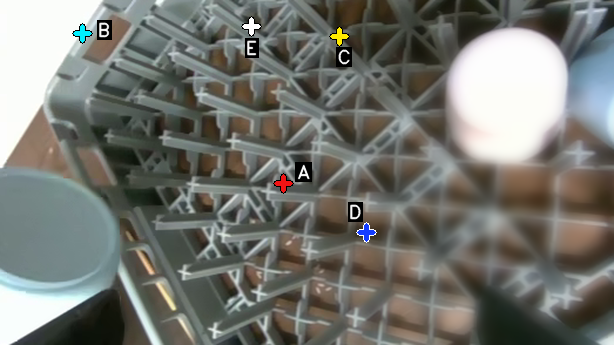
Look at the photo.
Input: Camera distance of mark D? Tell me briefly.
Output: About 33.1 cm.
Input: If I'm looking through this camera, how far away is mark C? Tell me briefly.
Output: 34.2 cm from the camera.
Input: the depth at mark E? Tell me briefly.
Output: About 37.5 cm.
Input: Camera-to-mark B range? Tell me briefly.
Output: Roughly 38.4 cm from the viewpoint.
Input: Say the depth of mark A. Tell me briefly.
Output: 36.4 cm or so.
